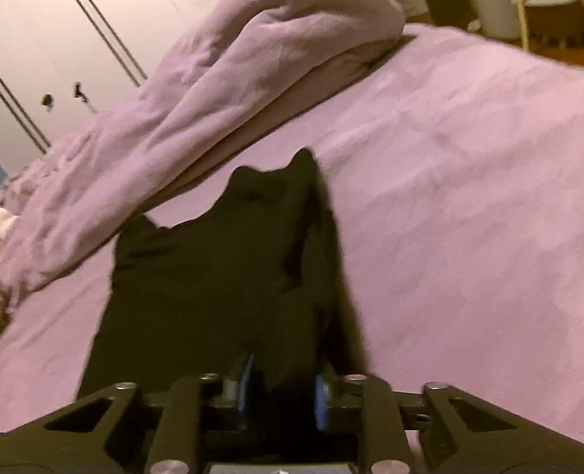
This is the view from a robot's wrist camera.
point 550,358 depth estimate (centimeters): 12.1
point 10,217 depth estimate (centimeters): 85.2
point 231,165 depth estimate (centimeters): 50.9
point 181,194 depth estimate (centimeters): 53.5
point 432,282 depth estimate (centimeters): 19.2
